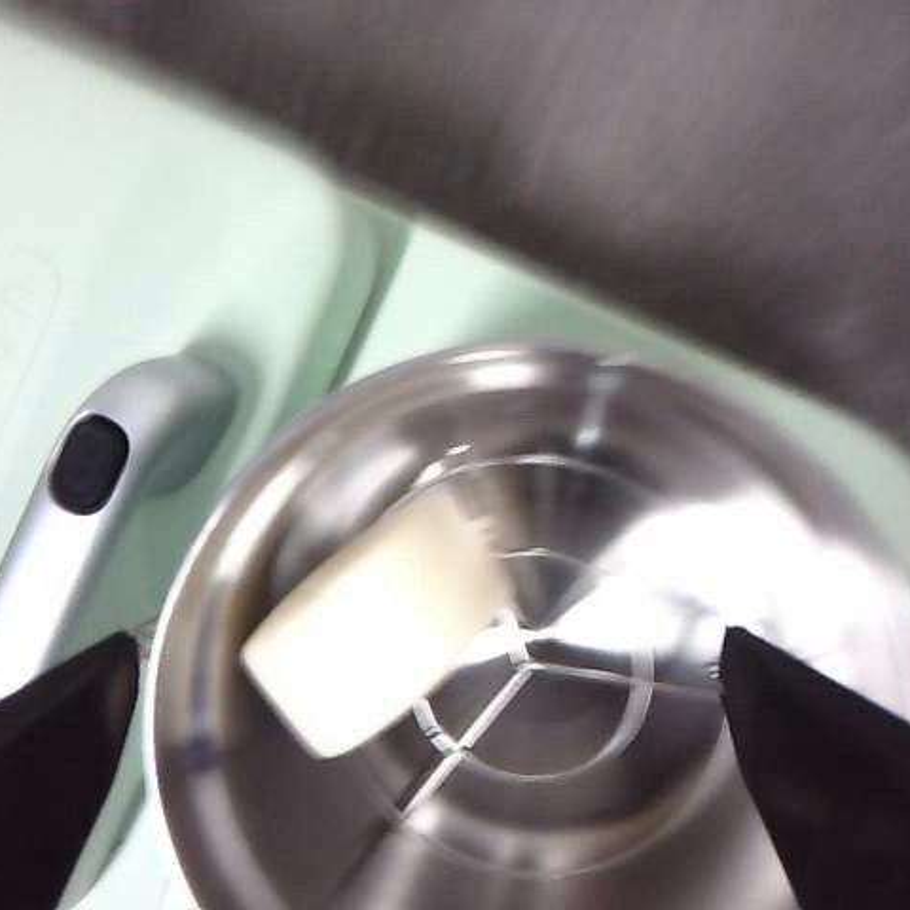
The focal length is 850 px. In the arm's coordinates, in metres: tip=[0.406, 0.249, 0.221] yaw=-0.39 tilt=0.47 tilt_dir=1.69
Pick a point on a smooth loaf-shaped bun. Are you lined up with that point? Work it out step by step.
Smooth loaf-shaped bun: pixel (370, 622)
Spot straight below the gripper: (505, 594)
Error right in the picture ~ -0.026 m
Error up in the picture ~ -0.005 m
Picture right, in the arm's axes = (cos(yaw), sin(yaw)) = (cos(-0.39), sin(-0.39)) = (0.925, -0.380)
Picture up, in the arm's axes = (-sin(yaw), cos(yaw)) = (0.380, 0.925)
Move = error right * picture right + error up * picture up = -0.026 * (0.925, -0.380) + (-0.005) * (0.380, 0.925) = (-0.026, 0.005) m
New position = tip + move = (0.406, 0.249) + (-0.026, 0.005) = (0.380, 0.254) m
Length of the move = sqrt((-0.026)**2 + 0.005**2) = 0.026 m
Lined up (within 0.02 m)? 0.026 >= 0.02, so no
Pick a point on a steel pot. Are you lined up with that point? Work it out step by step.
Steel pot: pixel (831, 571)
Spot straight below the gripper: (505, 594)
Error right in the picture ~ 0.063 m
Error up in the picture ~ 0.010 m
Picture right, in the arm's axes = (cos(yaw), sin(yaw)) = (cos(-0.39), sin(-0.39)) = (0.925, -0.380)
Picture up, in the arm's axes = (-sin(yaw), cos(yaw)) = (0.380, 0.925)
Move = error right * picture right + error up * picture up = 0.063 * (0.925, -0.380) + 0.010 * (0.380, 0.925) = (0.062, -0.015) m
New position = tip + move = (0.406, 0.249) + (0.062, -0.015) = (0.468, 0.234) m
Length of the move = sqrt(0.062**2 + (-0.015)**2) = 0.064 m
Lined up (within 0.02 m)? 0.064 >= 0.02, so no
